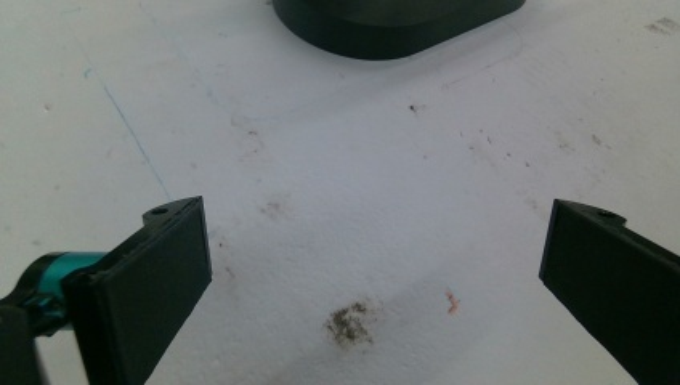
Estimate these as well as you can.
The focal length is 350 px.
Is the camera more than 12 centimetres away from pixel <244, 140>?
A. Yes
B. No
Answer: A
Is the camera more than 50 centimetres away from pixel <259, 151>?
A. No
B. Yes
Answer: A
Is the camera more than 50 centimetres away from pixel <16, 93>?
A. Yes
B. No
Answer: B
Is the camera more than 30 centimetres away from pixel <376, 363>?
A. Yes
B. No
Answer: B
